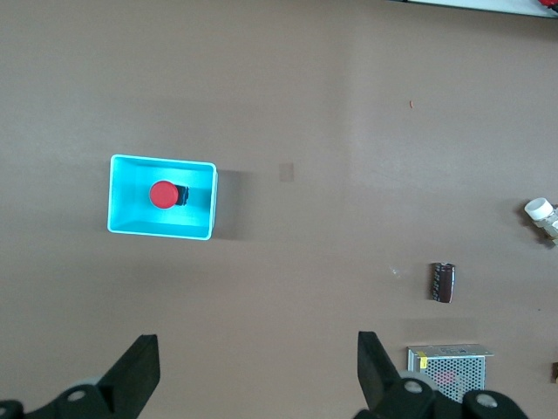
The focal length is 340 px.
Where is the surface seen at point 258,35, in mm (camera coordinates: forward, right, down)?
(527, -36, -279)

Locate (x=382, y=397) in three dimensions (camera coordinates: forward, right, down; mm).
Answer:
(106, 32, 58)

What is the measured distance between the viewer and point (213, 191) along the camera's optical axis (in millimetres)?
472

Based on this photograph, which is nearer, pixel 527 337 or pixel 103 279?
pixel 103 279

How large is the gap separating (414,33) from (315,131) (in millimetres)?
225

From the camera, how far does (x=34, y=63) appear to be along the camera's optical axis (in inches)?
20.24

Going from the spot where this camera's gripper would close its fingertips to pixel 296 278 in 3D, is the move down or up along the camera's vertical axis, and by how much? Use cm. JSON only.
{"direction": "down", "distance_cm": 4.5}

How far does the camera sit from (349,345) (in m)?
0.57

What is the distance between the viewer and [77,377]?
0.55 metres

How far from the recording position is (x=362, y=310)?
569 mm

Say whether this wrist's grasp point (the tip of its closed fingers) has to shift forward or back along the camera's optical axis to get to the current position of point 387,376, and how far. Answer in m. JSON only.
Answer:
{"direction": "back", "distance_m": 0.050}

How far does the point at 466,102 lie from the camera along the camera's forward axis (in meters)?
0.55

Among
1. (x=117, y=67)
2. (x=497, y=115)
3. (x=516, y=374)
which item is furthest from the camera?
(x=516, y=374)

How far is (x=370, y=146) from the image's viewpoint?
0.55 metres

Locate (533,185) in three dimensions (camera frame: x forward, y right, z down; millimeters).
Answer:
(569, 427, -47)

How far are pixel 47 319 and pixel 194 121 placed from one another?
39.9 centimetres

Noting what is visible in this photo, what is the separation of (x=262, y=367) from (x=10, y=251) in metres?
0.45

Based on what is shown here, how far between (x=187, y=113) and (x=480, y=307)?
1.940 ft

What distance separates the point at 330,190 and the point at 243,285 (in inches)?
8.32

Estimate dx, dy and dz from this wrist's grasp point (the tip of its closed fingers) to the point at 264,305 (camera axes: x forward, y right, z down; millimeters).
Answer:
(396, -18, 91)

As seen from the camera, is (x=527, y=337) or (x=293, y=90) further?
(x=527, y=337)

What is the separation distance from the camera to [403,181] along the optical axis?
0.56 metres

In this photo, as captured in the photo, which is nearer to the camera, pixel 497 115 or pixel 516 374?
pixel 497 115

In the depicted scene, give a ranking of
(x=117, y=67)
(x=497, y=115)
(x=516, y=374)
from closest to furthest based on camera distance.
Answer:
1. (x=117, y=67)
2. (x=497, y=115)
3. (x=516, y=374)

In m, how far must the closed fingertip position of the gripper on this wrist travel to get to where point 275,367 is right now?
0.45

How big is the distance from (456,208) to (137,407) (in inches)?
22.25

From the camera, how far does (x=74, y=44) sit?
515 millimetres
